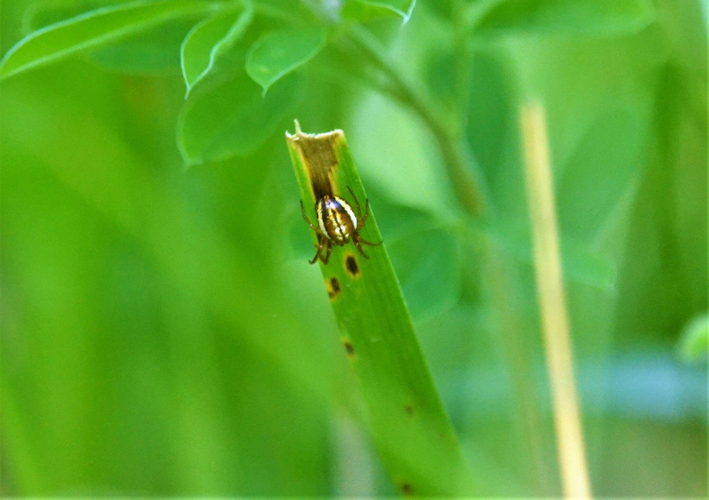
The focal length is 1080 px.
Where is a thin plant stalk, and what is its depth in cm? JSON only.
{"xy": [552, 305], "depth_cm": 8.8}
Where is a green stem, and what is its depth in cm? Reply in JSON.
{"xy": [430, 119], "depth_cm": 8.4}
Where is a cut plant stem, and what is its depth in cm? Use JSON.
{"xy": [379, 334], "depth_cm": 6.9}
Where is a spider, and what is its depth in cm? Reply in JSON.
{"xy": [337, 224], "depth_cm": 7.7}
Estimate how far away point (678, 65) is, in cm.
11.2
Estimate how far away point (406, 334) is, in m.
0.069
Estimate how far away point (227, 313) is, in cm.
11.5
